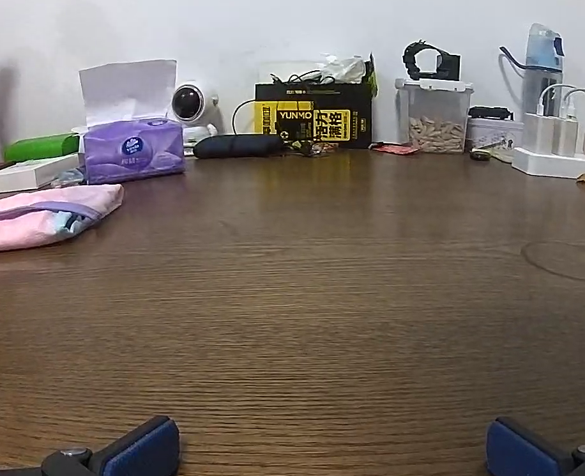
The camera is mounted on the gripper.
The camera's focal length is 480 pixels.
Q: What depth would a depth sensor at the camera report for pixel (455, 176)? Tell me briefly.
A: The camera is separated from pixel (455, 176) by 58.6 centimetres.
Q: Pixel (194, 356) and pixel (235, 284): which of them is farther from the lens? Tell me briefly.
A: Of pixel (194, 356) and pixel (235, 284), the more remote from the camera is pixel (235, 284).
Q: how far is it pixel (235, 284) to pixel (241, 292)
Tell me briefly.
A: Between pixel (235, 284) and pixel (241, 292), the distance is 1.2 centimetres.
